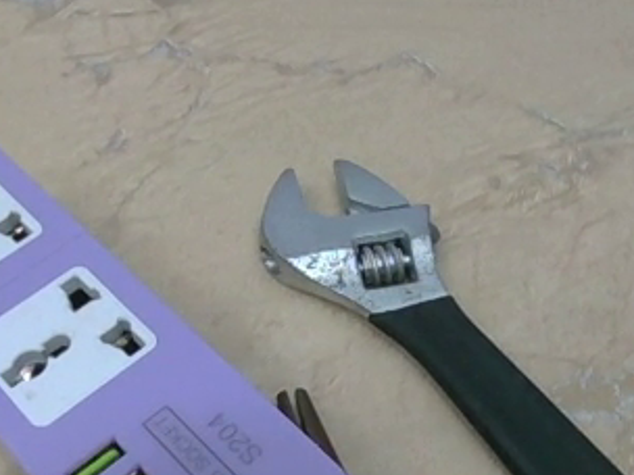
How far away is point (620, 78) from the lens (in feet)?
1.072

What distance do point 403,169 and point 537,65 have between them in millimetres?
73

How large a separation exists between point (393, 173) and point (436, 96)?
41mm

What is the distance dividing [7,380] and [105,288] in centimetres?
3.2

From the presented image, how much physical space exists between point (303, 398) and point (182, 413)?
0.048 meters

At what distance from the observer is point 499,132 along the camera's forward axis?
1.009 ft

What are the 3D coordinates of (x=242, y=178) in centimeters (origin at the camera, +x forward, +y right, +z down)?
(29.3, -2.4, -1.8)

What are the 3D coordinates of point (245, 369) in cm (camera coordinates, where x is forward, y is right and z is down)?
(24.5, -2.0, 3.6)

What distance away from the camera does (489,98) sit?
0.318 meters

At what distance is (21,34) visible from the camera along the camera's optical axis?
13.39 inches

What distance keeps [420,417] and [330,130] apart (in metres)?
0.112

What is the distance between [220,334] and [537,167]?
0.118 metres

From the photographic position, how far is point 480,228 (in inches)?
11.03

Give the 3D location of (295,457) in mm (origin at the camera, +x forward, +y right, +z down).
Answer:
(183, -5, 46)

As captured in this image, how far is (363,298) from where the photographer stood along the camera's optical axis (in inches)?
9.91

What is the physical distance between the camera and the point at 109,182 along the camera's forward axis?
29.1 cm

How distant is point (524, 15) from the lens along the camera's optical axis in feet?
1.146

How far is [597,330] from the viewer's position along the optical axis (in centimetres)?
25.5
